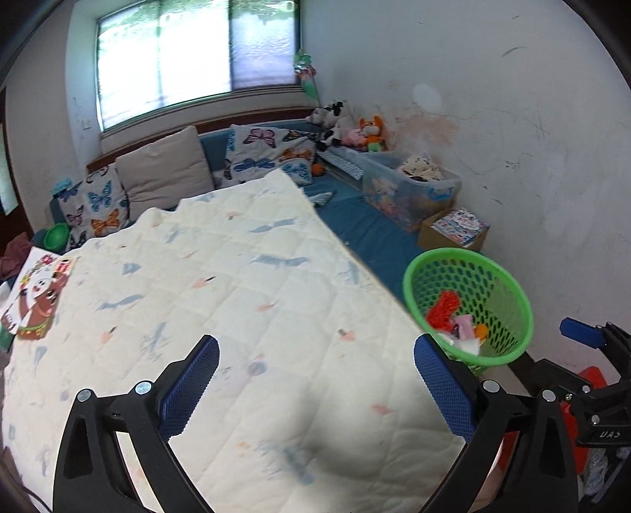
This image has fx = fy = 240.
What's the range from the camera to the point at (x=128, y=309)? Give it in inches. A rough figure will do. 11 inches.
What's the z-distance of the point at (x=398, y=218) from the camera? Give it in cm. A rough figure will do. 100 centimeters.
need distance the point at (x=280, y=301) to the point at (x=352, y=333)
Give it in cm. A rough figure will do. 10 centimeters.
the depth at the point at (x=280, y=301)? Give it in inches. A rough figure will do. 12 inches.
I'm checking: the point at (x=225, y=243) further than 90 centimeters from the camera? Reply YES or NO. NO.
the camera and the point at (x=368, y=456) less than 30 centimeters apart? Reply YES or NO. YES.
